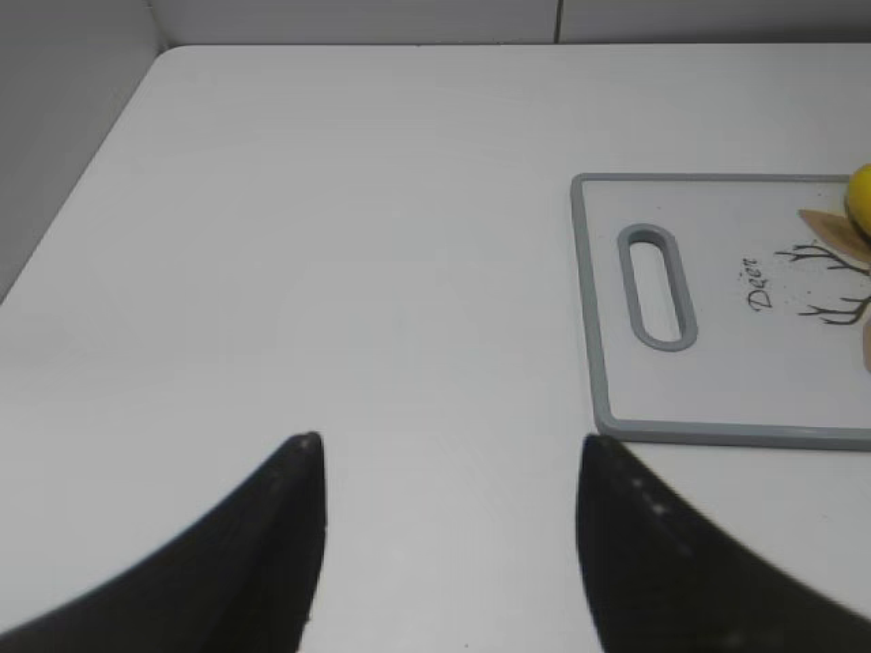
The side offset from the fingertips to the cutting board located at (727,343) works out to seventeen centimetres right.
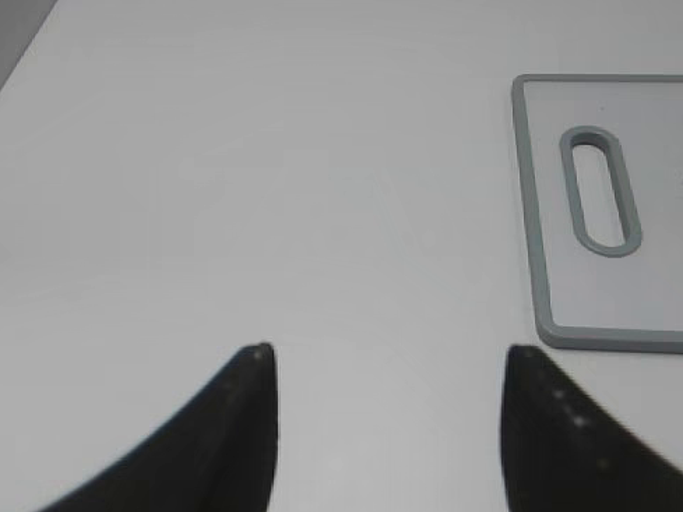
The side offset from the fingertips to the cutting board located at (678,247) works out to eighteen centimetres right.
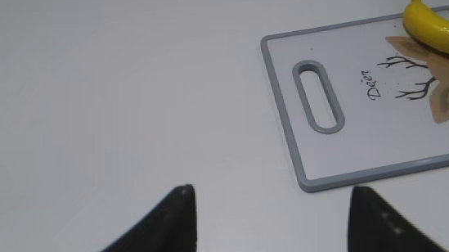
The side offset from the fingertips to the cutting board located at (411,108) works out to sixteen centimetres right.
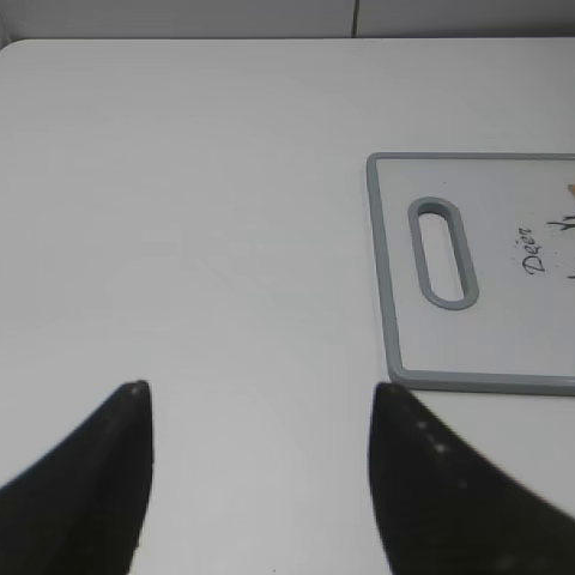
The side offset from the fingertips to the cutting board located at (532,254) works out to twenty centimetres right.
